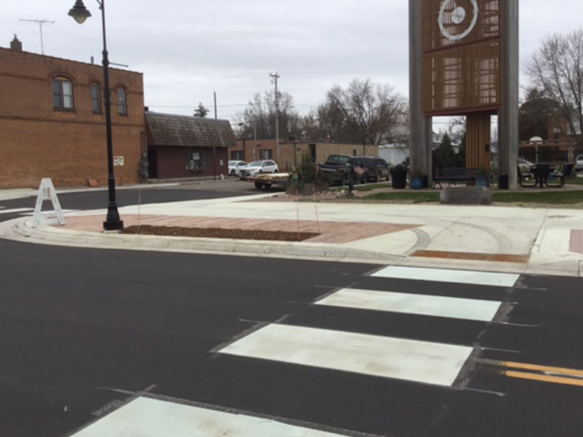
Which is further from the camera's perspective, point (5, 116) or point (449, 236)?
point (5, 116)

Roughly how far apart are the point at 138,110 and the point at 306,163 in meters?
24.1

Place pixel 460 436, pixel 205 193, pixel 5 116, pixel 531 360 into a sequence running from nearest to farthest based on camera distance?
pixel 460 436
pixel 531 360
pixel 205 193
pixel 5 116

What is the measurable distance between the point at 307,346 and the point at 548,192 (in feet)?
58.5

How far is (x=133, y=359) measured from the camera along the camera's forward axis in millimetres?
5069

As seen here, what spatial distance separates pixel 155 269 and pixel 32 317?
3.07m

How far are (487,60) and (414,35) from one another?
136 inches

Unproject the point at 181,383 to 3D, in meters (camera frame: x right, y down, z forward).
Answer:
(-0.88, 1.31, 4.51)

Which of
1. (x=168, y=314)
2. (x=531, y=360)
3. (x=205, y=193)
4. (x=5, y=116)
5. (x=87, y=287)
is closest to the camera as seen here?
(x=531, y=360)

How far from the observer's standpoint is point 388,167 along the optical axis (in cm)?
3976

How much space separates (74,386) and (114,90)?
41161 millimetres

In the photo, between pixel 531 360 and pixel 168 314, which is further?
pixel 168 314

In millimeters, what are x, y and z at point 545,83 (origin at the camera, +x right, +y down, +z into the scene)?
(27907, -14852, 61862)

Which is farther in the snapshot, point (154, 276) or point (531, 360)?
point (154, 276)

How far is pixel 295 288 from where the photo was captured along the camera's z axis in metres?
7.80

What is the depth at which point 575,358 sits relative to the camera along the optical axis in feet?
16.1

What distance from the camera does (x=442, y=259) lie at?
9724 millimetres

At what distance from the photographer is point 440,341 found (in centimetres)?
541

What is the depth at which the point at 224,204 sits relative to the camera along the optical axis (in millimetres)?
21535

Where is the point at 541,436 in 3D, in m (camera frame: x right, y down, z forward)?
(1.57, 1.38, 3.55)

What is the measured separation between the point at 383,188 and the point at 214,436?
75.7 feet

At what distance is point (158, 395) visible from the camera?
4.28 meters

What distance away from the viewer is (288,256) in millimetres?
10579
